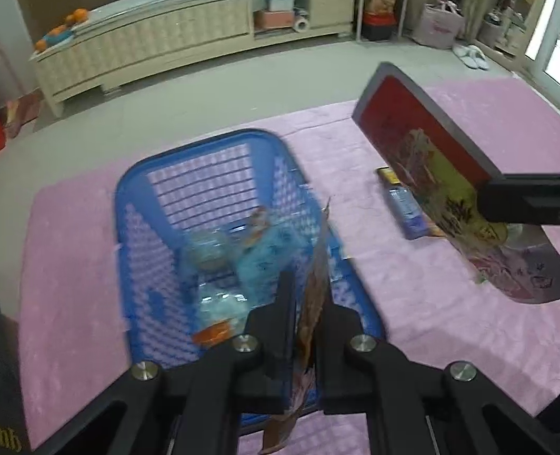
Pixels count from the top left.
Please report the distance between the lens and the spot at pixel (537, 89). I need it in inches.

About 53.0 in

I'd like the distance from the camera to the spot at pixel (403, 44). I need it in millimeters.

About 1575 mm

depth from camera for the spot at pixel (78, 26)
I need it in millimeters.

About 1059 mm

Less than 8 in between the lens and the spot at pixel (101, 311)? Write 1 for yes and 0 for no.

0

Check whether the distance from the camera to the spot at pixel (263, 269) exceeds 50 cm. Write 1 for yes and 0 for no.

0

